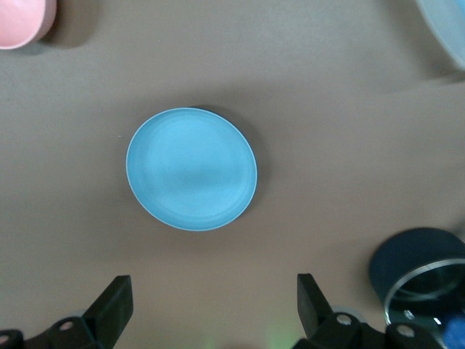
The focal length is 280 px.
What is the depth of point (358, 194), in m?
0.437
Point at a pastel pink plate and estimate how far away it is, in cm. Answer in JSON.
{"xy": [26, 19], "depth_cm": 37.5}
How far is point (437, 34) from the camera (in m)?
0.320
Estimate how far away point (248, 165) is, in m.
0.432
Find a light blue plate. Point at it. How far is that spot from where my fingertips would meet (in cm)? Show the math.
Where the fingertips would meet: at (215, 278), depth ~ 16.4 cm
Light blue plate: at (191, 166), depth ~ 44.4 cm
Forward = object depth - fingertip depth = 44.4 - 16.4 = 28.0 cm
Right of the fingertips ~ -5.7 cm
Down from the fingertips ~ -7.4 cm
Straight-line distance = sqrt(forward**2 + right**2 + down**2) = sqrt(28.0**2 + (-5.7)**2 + (-7.4)**2) = 29.5 cm
